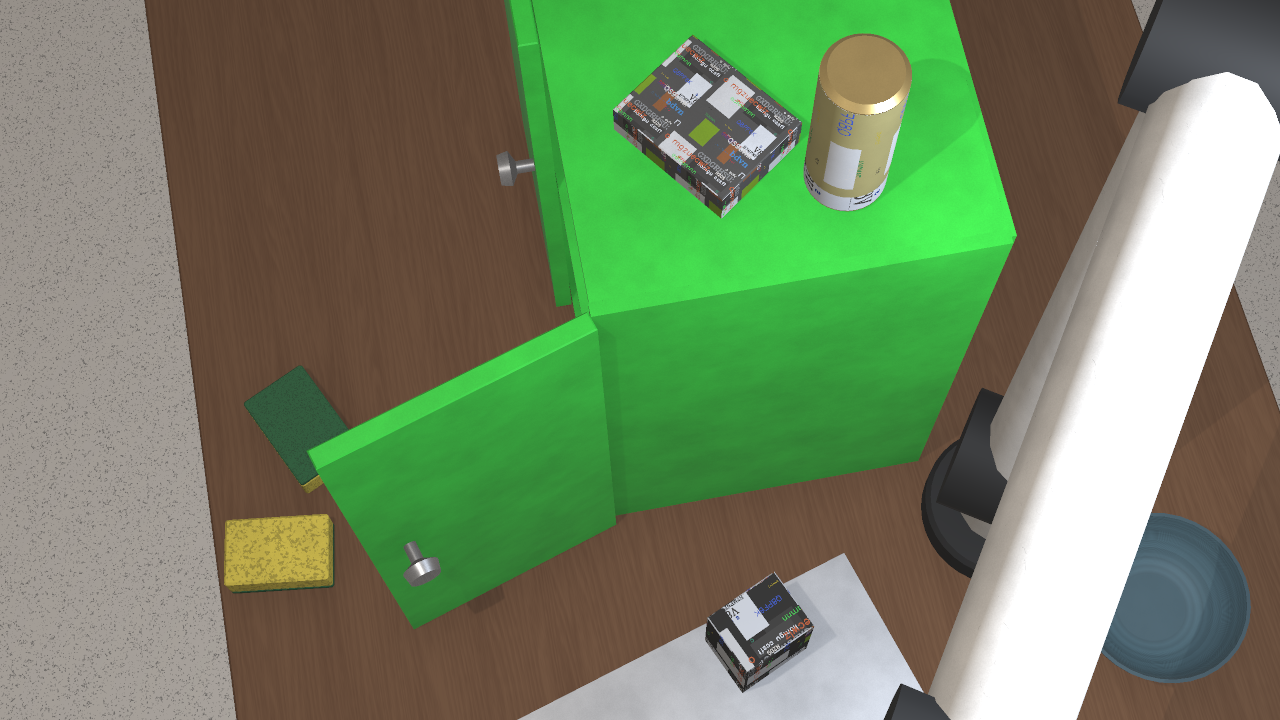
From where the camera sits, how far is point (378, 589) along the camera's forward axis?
4.931ft

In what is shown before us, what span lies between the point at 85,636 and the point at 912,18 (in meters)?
1.46

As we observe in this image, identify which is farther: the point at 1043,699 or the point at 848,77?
the point at 848,77

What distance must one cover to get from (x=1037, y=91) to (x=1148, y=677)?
1.845 ft

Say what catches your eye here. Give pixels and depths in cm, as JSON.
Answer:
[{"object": "can", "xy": [856, 120], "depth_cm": 101.2}]

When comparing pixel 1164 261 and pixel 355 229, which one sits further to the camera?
pixel 355 229

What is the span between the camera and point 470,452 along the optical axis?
1179 mm

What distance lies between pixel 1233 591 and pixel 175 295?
1.46m

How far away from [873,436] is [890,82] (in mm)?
494

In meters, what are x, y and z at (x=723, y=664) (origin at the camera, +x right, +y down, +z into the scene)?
(0.069, 0.252, 1.467)

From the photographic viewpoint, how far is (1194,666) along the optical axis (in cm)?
144.7

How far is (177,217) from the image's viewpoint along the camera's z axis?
5.349 feet

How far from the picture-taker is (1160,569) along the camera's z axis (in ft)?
4.91

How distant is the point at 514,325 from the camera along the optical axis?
5.208 feet

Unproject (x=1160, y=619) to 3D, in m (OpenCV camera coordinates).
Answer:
(0.435, 0.217, 1.481)

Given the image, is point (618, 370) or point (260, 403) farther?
point (260, 403)

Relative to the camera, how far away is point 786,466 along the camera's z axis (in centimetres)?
148.0

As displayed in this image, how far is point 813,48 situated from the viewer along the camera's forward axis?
3.835 ft
